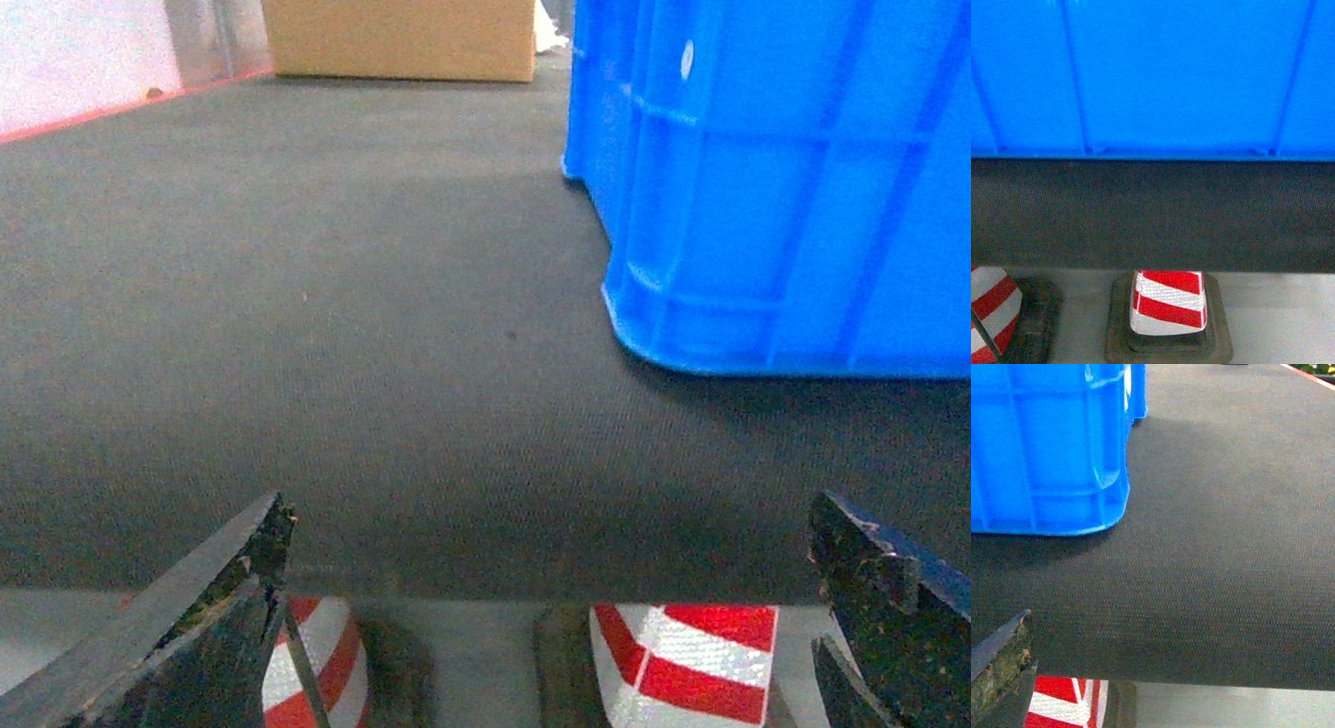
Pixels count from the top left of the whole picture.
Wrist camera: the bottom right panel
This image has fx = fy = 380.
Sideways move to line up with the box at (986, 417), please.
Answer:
Left: 94 millimetres.
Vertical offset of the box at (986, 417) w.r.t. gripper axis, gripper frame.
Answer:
Up: 28 millimetres.
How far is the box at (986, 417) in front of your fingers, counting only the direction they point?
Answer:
Around 116 millimetres.
